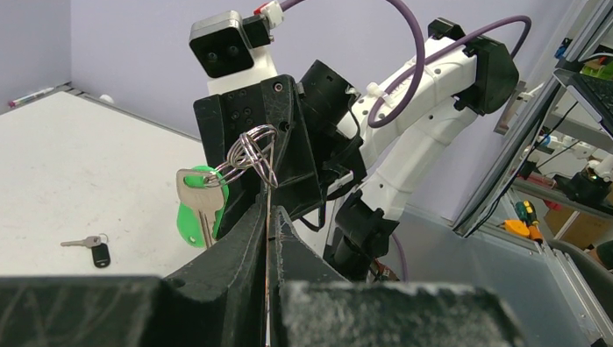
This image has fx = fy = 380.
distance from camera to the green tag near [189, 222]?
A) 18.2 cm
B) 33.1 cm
A
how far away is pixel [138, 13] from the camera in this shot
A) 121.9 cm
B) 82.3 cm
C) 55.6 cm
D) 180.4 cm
B
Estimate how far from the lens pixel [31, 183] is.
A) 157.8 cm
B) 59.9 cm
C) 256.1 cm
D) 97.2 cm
B
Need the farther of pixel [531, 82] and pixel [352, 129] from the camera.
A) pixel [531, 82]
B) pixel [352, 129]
A
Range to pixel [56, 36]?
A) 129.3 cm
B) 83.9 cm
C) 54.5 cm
B
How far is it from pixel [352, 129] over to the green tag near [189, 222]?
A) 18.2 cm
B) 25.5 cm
B
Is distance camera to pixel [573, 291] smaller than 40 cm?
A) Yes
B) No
B
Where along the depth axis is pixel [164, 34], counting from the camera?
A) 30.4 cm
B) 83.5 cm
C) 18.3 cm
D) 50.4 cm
B
